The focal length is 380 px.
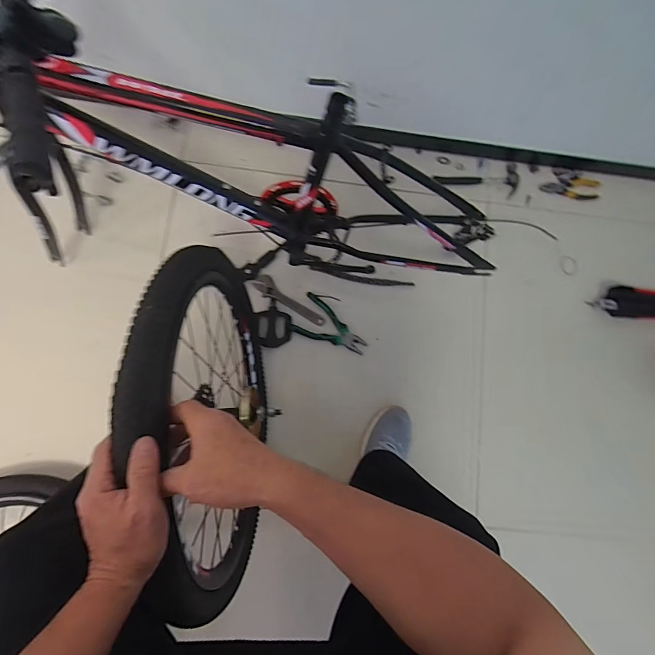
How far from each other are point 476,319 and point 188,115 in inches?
28.67

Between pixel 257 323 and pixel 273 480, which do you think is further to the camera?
pixel 257 323

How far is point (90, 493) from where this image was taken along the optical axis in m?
0.35

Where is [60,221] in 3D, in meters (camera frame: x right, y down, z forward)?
(-0.598, -0.237, 0.856)

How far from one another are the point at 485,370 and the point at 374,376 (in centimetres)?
26.6

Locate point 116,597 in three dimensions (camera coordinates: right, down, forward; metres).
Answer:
(-0.178, 0.227, 0.322)

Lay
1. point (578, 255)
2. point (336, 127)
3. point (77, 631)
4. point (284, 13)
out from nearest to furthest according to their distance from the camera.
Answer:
point (77, 631)
point (336, 127)
point (284, 13)
point (578, 255)

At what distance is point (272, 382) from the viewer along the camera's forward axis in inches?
34.47

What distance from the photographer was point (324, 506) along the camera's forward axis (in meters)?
0.31

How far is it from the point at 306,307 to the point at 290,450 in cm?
32.4

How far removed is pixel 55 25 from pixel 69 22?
0.02 meters

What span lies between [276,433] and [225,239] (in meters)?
0.47

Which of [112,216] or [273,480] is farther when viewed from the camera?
[112,216]

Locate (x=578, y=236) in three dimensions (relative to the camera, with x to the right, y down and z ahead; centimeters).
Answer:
(57.9, -21.0, 87.9)

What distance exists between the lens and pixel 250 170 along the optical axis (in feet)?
3.10

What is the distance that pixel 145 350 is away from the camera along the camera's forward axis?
1.264 feet

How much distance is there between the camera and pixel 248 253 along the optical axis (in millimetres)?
906

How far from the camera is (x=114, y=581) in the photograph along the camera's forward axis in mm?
324

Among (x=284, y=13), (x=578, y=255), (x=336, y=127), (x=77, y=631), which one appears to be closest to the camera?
(x=77, y=631)

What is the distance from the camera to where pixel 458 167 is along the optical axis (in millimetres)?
952

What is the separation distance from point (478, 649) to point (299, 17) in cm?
103.6

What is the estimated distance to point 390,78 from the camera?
2.657ft

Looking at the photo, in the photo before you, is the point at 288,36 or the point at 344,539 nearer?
the point at 344,539
